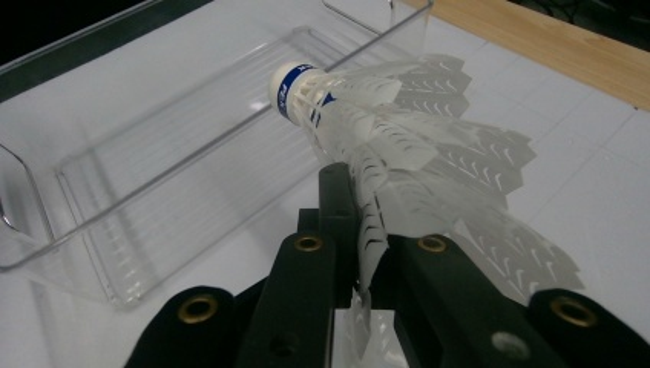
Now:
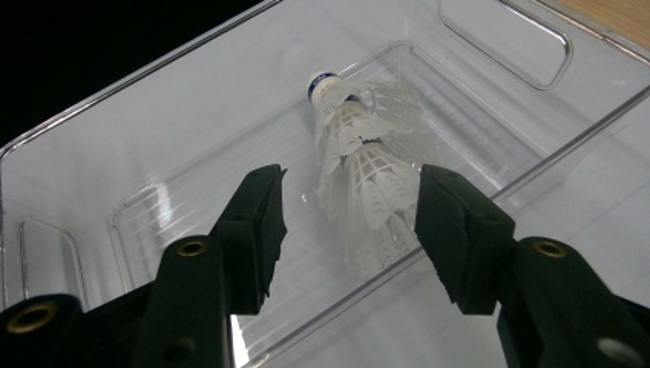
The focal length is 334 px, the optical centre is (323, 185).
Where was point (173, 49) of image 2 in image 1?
[114, 46]
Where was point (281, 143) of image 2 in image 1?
[209, 100]
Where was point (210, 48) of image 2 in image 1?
[147, 42]
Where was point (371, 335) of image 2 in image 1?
[281, 211]
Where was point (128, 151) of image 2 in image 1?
[73, 120]
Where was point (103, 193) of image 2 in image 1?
[50, 152]
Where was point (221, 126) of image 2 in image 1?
[158, 94]
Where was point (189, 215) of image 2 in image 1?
[131, 156]
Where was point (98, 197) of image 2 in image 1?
[46, 155]
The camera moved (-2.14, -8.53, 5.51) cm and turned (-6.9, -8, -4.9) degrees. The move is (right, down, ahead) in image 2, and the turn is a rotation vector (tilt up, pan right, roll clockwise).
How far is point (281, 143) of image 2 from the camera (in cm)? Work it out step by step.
Same point in image 1: (209, 100)
Lens distortion: small
Corrected for the turn = (209, 100) rotated by (6.9, 8, 4.9) degrees = (265, 52)
Parallax in y = 52 - 143 = -91 px
Pixels from centre = 52 - 185 = -133 px
Depth = (focal length * move down - pixels from centre * move ahead) / parallax = (334 * (-8.53) - (-133) * 5.51) / (-91) = (-2849.02 - (-732.83)) / (-91) = -2116.19 / (-91) = 23.3 cm
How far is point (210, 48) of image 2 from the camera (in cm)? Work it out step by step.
Same point in image 1: (147, 42)
Lens distortion: small
Corrected for the turn = (147, 42) rotated by (6.9, 8, 4.9) degrees = (208, -11)
Parallax in y = -11 - 48 = -59 px
Pixels from centre = -11 - 185 = -196 px
Depth = (focal length * move down - pixels from centre * move ahead) / parallax = (334 * (-8.53) - (-196) * 5.51) / (-59) = (-2849.02 - (-1079.96)) / (-59) = -1769.06 / (-59) = 30.0 cm
